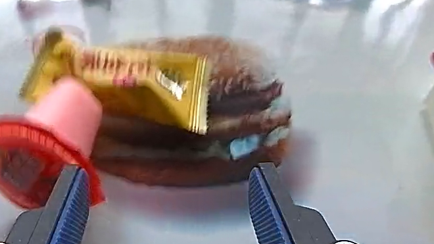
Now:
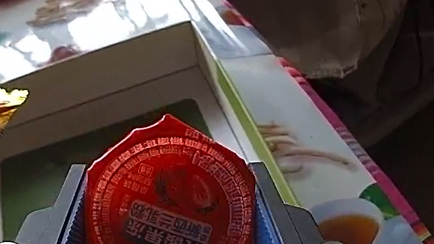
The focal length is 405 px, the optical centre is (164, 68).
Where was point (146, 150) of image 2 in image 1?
moved
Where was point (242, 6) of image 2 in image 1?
out of view
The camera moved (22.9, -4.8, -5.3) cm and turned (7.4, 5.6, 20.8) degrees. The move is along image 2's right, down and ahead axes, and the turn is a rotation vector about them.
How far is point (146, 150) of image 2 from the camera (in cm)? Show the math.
Match in image 1: it moved, so can't triangulate
Depth by eye: about 10.3 cm
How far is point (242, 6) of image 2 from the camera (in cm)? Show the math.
Match in image 1: out of view, so can't triangulate
Depth by eye: about 60.0 cm
